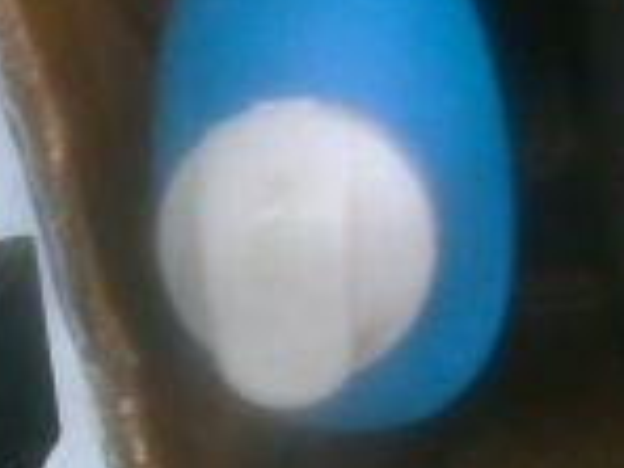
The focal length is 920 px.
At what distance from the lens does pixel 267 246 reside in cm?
10.9

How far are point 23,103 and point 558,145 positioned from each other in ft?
0.56

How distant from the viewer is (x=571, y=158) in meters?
0.27

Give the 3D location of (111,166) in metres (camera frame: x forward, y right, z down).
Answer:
(0.160, -0.034, -0.012)

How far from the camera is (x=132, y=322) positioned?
153 millimetres

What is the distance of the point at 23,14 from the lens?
0.14m

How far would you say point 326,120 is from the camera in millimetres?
114

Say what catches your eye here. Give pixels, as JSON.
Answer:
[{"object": "matt white cap", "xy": [297, 250]}]

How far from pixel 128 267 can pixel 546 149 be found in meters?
0.15

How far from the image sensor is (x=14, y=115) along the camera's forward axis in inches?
5.65

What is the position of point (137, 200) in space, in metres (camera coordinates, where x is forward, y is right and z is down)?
(0.166, -0.031, -0.006)

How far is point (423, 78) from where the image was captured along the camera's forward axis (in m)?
0.12

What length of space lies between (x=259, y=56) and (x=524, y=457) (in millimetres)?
96

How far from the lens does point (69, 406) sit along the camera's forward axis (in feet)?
1.10

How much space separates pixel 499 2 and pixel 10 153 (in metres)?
0.18
